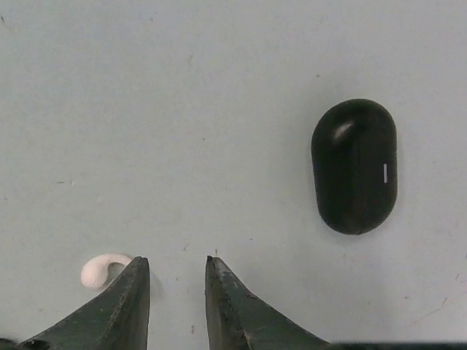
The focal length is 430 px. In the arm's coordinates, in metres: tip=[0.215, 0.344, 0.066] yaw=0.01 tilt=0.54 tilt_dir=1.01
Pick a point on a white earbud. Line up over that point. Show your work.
White earbud: at (95, 269)
Where the gripper would land: (140, 206)
Offset right in the image ≈ -0.023 m
Offset up in the image ≈ -0.029 m
Image right, in the arm's axes = (cos(yaw), sin(yaw)) = (cos(0.01), sin(0.01)) = (1.000, 0.010)
Image up, in the arm's axes = (-sin(yaw), cos(yaw)) = (-0.010, 1.000)
Move = offset right · image right + offset up · image up = -0.023 · (1.000, 0.010) + (-0.029) · (-0.010, 1.000) = (-0.023, -0.029) m
Goal = tip + move = (0.215, 0.344) + (-0.023, -0.029) = (0.192, 0.315) m
Length of the move = √((-0.023)² + (-0.029)²) = 0.037 m
Lined up before moving (within 0.02 m)? 0.037 ≥ 0.02, so no
